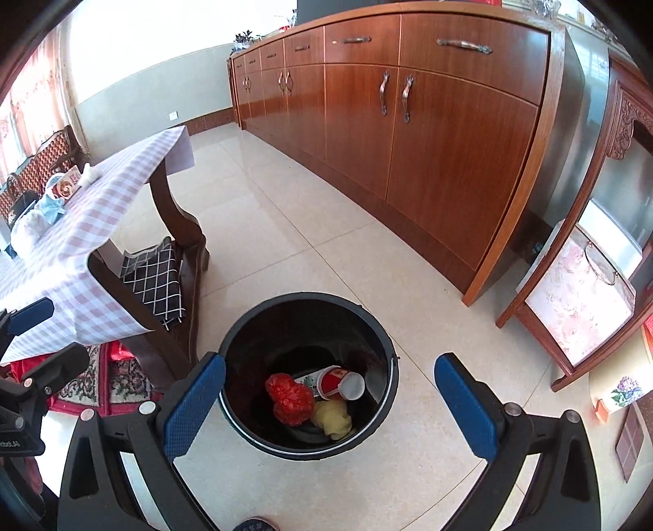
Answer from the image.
(1) how far away is the cup @ column 340, row 382 from the camera in this shot
Give it in m. No need to be exact. Leave out the unit.
Solution: 0.42
(2) Depth check: which is nearer the camera, the spot at pixel column 462, row 220 or the black bin @ column 379, row 347?
Solution: black bin @ column 379, row 347
(3) Depth reading at the bucket @ column 389, row 367, in m? No need to be exact. Leave out the unit.
Solution: 0.30
(4) depth from camera for the spot at pixel column 163, row 296
Give it in m. No need to be exact. Leave out the unit.
Solution: 0.53
(5) How far from the camera would you say the wooden cabinets @ column 429, row 135 is, in m? No need to be exact. Leave out the unit.
Solution: 0.52
